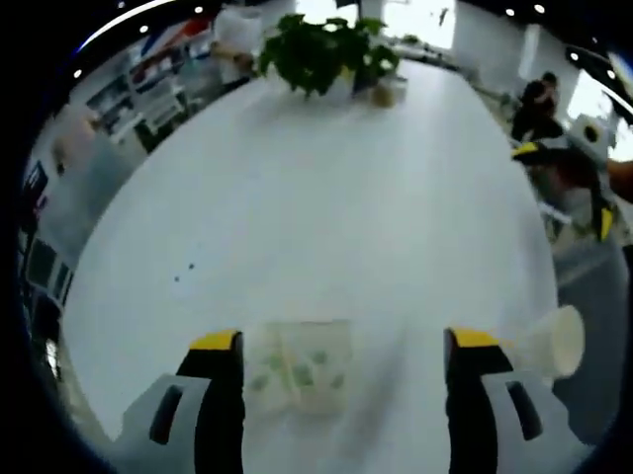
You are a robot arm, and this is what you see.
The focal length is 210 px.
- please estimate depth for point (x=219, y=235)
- Its depth is about 11.1 inches.
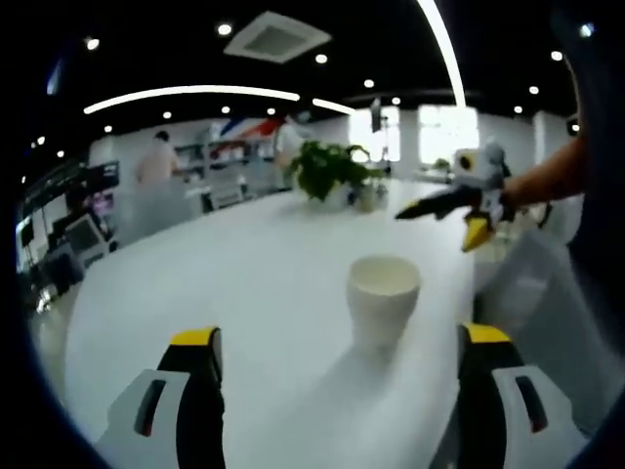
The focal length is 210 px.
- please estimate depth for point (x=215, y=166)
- Its depth is about 172.3 inches.
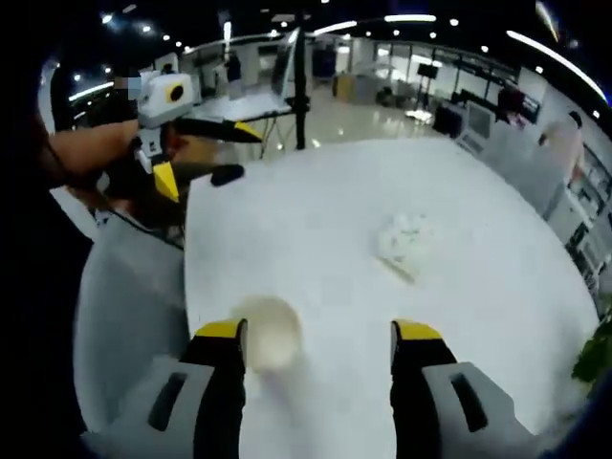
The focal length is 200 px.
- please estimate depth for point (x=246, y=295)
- Its depth is about 11.3 inches.
